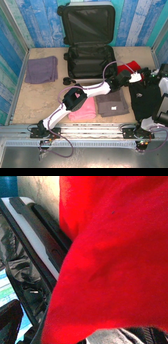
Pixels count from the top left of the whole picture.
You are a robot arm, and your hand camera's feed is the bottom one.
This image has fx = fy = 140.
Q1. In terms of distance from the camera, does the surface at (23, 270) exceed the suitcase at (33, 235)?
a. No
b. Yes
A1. b

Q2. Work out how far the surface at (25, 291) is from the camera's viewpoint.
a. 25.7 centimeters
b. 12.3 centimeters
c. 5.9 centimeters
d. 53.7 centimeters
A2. d

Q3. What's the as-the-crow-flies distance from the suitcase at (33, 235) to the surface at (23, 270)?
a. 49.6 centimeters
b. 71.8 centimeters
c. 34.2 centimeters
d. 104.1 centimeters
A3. c

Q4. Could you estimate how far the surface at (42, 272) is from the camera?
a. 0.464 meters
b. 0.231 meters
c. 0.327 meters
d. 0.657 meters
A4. b

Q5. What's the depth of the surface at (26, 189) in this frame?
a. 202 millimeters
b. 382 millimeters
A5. b

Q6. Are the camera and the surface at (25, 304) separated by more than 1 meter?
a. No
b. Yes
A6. a

